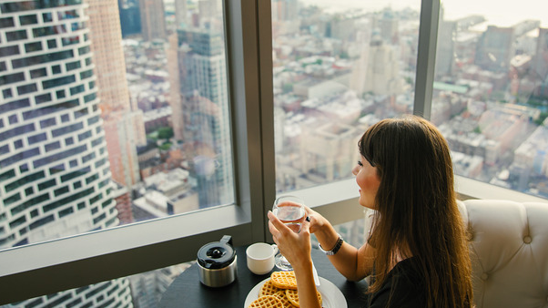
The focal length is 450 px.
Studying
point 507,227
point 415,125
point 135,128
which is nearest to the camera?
point 415,125

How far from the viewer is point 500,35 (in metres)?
1.99

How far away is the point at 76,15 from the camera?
1604 mm

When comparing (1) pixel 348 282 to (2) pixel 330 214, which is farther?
(2) pixel 330 214

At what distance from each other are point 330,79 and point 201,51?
25.1 inches

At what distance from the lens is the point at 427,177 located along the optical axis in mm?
1122

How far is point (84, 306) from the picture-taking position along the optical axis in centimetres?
191

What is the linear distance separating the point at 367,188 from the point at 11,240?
1.35 meters

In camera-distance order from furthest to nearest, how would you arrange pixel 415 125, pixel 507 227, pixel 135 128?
pixel 135 128
pixel 507 227
pixel 415 125

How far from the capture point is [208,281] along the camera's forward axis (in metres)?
1.49

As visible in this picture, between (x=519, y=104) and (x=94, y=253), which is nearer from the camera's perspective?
(x=94, y=253)

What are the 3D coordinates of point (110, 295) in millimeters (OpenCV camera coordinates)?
(-709, 615, 1947)

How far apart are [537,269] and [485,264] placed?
6.0 inches

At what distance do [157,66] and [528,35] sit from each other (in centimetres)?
155

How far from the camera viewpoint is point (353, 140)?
225cm

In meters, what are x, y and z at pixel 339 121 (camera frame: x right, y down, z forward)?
(0.32, -0.16, 2.19)

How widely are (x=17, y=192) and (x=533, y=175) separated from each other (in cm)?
212

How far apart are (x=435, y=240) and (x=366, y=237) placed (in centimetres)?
44

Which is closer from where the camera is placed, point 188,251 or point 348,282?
point 348,282

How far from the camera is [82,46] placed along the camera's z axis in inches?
64.5

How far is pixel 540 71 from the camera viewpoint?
191cm

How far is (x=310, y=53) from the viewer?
2023 millimetres

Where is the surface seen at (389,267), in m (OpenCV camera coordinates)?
(0.31, 0.30, 1.20)
